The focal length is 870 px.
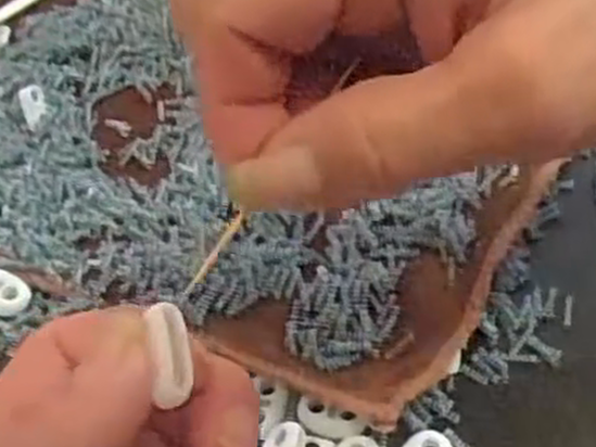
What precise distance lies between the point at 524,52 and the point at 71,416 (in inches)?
4.47

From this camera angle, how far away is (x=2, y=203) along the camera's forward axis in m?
0.34

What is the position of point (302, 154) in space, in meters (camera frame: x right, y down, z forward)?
(0.001, -0.014, 0.177)

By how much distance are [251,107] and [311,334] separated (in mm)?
128

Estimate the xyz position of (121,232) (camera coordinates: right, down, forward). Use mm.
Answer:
(-65, 3, 330)

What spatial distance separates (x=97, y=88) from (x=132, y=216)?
79mm

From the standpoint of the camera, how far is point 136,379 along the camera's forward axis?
0.18 meters

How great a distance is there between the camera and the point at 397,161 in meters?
0.17

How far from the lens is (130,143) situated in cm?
36.0

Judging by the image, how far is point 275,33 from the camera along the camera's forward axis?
0.17m

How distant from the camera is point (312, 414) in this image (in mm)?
275

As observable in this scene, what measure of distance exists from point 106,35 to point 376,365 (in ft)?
0.69

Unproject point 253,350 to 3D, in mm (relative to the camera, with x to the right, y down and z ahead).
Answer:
(-14, 41, 286)

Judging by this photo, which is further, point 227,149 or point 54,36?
point 54,36

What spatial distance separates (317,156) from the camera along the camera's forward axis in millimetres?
175

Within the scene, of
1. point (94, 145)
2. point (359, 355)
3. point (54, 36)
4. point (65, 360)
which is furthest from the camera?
point (54, 36)

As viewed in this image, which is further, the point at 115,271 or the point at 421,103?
the point at 115,271

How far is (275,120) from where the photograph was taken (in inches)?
7.16

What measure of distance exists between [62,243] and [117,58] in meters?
0.10

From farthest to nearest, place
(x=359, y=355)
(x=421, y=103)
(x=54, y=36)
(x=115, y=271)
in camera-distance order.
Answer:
(x=54, y=36), (x=115, y=271), (x=359, y=355), (x=421, y=103)

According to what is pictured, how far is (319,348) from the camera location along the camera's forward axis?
0.29 meters

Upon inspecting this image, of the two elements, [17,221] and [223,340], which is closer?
[223,340]

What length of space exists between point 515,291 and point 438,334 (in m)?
0.03
